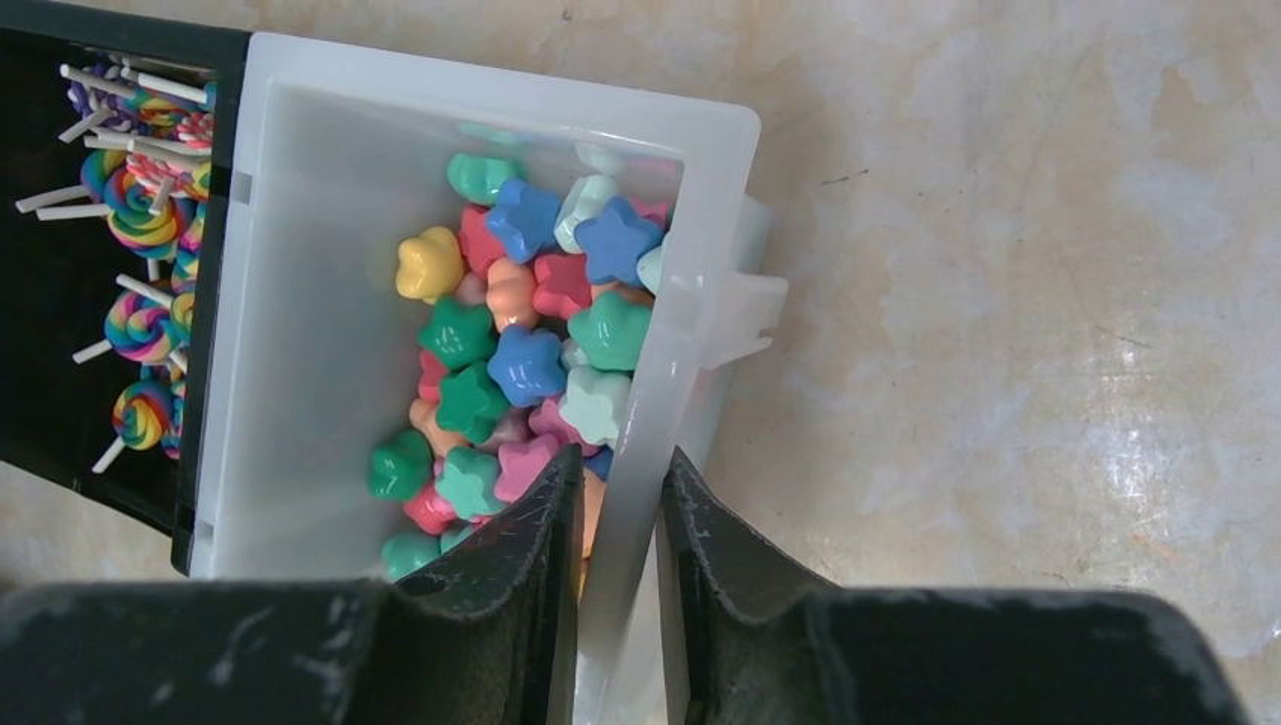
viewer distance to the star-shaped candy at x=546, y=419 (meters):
0.192
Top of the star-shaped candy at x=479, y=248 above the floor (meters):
0.022
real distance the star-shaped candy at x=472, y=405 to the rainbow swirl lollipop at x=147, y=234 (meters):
0.137
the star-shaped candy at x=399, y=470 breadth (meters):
0.018
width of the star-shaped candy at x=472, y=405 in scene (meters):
0.022
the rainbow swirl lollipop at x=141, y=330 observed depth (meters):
0.232
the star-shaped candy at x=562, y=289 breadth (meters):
0.015
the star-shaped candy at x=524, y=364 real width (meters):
0.021
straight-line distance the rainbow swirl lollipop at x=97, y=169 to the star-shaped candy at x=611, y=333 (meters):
0.191
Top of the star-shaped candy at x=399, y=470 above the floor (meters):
0.031
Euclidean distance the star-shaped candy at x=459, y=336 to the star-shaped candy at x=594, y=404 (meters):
0.052
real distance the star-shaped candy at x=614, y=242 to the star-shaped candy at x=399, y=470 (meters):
0.102
